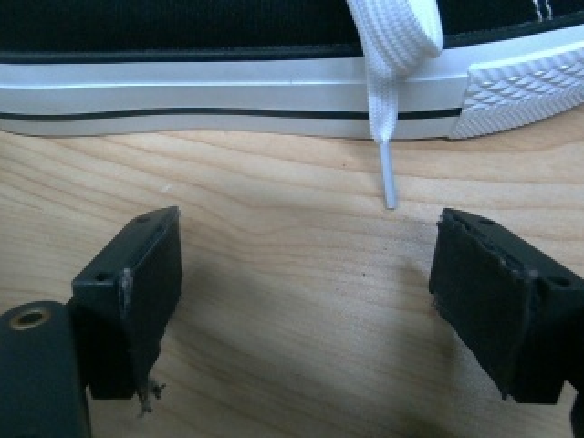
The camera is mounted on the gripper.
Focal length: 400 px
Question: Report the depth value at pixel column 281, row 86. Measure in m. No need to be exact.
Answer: 0.11

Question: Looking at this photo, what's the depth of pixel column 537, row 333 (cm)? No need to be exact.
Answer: 7

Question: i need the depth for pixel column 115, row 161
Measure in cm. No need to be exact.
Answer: 13

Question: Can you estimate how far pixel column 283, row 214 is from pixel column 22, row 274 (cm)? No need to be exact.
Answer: 8

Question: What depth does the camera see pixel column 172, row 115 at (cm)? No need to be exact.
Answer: 12

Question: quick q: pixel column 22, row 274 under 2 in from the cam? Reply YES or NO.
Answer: NO

